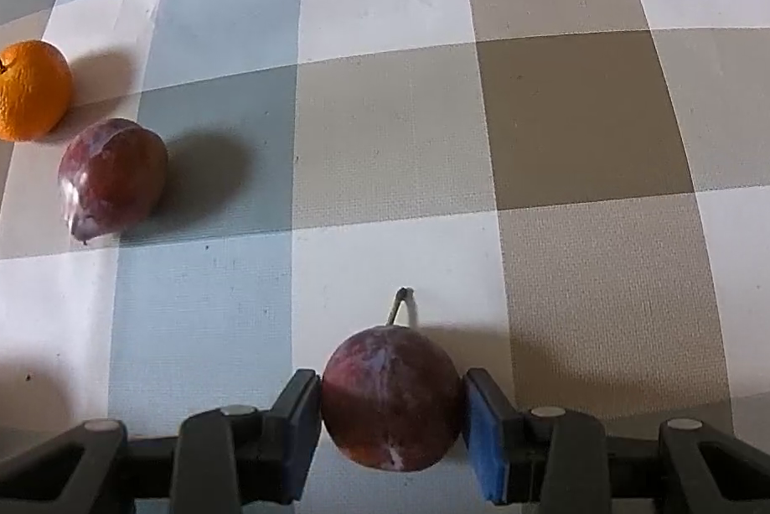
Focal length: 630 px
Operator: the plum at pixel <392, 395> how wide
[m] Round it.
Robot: roughly 0.03 meters
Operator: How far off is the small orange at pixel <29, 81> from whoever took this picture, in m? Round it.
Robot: roughly 0.20 meters
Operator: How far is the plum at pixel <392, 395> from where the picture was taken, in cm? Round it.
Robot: roughly 13 centimeters
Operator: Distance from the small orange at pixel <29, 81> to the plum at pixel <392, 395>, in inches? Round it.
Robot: roughly 7 inches
